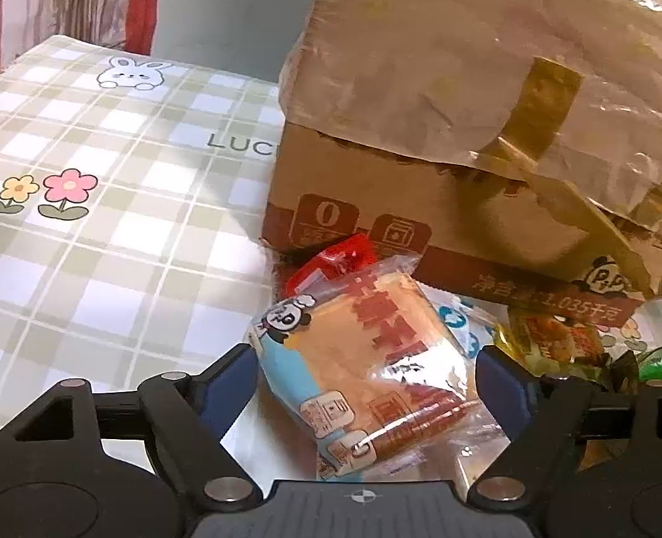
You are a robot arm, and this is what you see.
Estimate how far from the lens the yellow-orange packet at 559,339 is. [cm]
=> It's about 29.3 centimetres away.
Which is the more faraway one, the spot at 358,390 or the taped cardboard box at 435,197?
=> The taped cardboard box at 435,197.
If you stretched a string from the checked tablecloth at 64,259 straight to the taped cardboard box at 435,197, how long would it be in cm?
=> Around 22.1 centimetres.
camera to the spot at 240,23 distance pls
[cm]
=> 116.2 centimetres or so.
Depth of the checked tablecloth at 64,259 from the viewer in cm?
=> Its depth is about 24.6 centimetres.
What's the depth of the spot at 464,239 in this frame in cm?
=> I'd estimate 26.9 centimetres.
